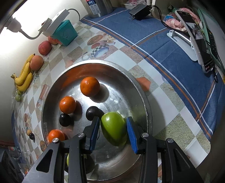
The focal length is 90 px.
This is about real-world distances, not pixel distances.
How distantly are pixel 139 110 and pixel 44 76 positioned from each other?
1.068 ft

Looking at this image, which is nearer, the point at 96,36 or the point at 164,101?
the point at 164,101

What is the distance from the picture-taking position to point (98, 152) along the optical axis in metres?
0.138

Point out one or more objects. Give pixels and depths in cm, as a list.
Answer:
- bowl (144, 95): 11.1 cm

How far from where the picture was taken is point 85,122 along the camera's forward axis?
16.0 centimetres

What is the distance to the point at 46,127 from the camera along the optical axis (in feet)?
0.511

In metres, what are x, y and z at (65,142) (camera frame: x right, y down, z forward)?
(-0.045, 0.044, 0.065)

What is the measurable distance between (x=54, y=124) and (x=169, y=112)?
251 millimetres

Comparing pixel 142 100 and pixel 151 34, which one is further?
pixel 151 34

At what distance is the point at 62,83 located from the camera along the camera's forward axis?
17.6 centimetres

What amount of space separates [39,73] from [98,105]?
328mm

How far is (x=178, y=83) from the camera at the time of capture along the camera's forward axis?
129mm

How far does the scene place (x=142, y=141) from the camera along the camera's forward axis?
0.230ft

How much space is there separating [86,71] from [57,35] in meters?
0.206

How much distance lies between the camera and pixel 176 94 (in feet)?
0.415

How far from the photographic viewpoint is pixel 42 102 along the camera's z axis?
0.214 meters

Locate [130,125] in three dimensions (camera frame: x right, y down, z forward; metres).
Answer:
(0.021, 0.034, 0.095)

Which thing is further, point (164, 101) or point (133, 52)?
point (133, 52)
